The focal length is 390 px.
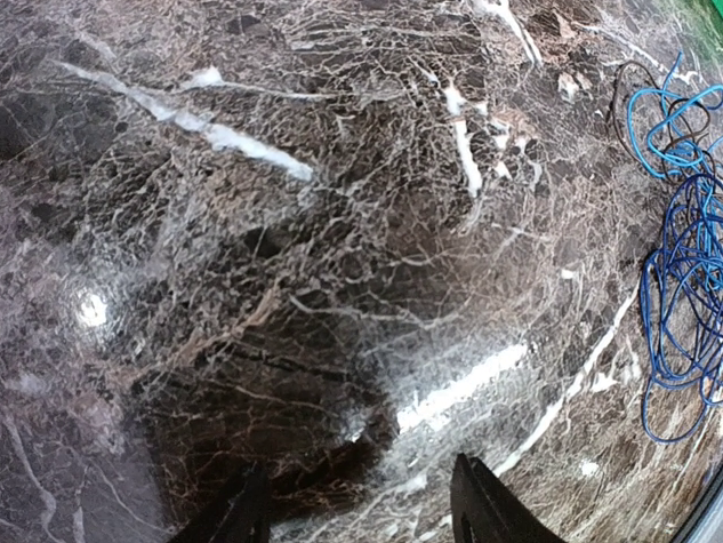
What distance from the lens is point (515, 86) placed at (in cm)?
13.1

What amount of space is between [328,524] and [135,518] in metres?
0.060

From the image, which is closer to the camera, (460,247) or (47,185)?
(47,185)

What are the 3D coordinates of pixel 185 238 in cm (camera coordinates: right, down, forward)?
(-4.5, -0.9, 9.4)

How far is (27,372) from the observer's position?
0.254 feet

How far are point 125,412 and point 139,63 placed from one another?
0.097 meters

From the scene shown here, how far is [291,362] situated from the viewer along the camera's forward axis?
0.103 metres

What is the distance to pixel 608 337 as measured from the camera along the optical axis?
0.147 meters

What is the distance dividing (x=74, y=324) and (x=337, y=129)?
0.297 ft

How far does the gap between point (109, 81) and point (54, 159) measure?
0.027 m

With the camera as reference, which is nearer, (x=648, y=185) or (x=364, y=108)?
(x=364, y=108)

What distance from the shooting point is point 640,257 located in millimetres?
157

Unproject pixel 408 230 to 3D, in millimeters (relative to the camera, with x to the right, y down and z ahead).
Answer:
(14, -12, 114)

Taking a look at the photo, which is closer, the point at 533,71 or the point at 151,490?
the point at 151,490

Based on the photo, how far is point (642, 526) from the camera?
0.563 feet

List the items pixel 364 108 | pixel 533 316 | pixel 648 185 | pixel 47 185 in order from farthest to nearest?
1. pixel 648 185
2. pixel 533 316
3. pixel 364 108
4. pixel 47 185

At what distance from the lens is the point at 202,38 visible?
0.309 feet

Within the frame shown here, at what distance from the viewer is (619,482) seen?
156 millimetres

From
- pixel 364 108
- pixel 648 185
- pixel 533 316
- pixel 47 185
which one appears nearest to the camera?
pixel 47 185

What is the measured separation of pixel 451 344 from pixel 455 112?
76 millimetres

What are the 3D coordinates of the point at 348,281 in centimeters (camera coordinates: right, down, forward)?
(-0.3, 0.3, 10.8)

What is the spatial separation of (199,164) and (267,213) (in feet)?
0.075

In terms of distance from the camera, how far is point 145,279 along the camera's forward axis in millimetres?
90
